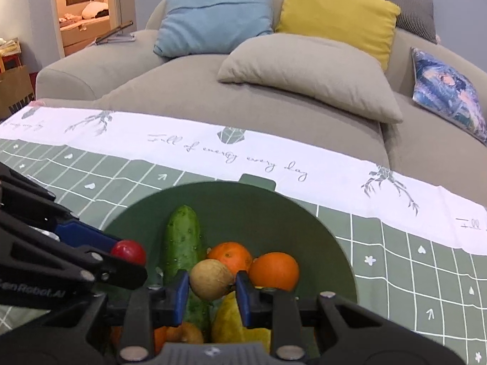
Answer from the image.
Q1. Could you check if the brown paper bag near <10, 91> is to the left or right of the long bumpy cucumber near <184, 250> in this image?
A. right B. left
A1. B.

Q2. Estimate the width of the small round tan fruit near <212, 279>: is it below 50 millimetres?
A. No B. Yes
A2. B.

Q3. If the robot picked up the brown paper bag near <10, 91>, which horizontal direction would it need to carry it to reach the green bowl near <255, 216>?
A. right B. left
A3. A.

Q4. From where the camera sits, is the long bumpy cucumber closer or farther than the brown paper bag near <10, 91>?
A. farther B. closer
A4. B.

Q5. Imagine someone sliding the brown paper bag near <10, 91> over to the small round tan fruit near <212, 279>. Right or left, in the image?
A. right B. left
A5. A.

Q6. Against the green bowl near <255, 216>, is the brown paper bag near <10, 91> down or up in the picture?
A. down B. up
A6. B.

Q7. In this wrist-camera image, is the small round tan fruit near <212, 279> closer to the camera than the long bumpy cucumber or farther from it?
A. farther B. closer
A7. B.

